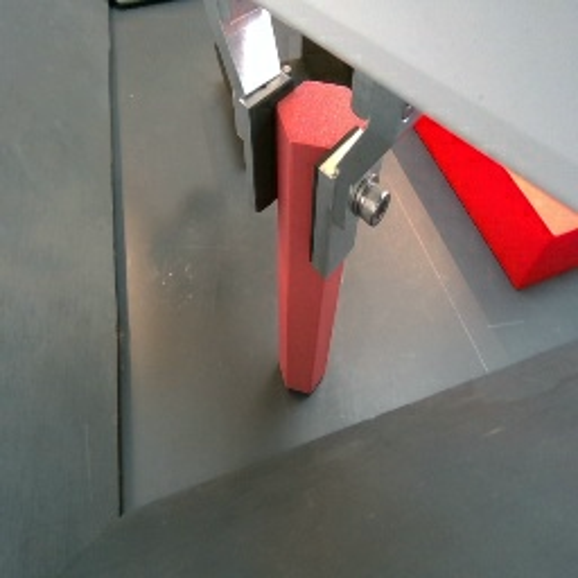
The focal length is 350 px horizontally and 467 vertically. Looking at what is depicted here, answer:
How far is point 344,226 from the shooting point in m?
0.132

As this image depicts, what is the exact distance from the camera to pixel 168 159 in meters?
0.348

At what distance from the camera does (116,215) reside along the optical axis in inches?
12.44

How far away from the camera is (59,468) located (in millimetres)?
190

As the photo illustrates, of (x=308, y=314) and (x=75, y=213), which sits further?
(x=75, y=213)

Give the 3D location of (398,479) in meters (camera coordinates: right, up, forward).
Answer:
(0.057, -0.070, 0.171)

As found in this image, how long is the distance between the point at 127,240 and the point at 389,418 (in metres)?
0.236

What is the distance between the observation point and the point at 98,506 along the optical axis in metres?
0.195

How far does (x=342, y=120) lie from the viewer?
0.433 ft

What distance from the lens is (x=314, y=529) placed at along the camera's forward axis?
15.6cm

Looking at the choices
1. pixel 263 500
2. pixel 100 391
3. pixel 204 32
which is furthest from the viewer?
pixel 204 32

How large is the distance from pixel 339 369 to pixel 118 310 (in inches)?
6.77

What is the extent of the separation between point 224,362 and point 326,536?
12.5cm

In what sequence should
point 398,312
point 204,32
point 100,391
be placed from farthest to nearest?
point 204,32, point 398,312, point 100,391

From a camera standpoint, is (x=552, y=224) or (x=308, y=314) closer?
(x=308, y=314)

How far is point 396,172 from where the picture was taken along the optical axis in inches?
13.24

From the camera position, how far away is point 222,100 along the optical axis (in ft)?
1.274

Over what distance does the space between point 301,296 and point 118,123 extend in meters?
0.301

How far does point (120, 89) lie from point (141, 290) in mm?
222

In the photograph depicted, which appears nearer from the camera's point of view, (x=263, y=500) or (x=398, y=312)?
(x=263, y=500)

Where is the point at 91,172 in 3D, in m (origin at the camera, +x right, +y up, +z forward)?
(-0.167, 0.076, 0.305)

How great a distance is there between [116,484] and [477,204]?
314 millimetres

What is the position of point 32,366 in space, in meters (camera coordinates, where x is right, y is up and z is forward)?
(-0.145, -0.034, 0.203)
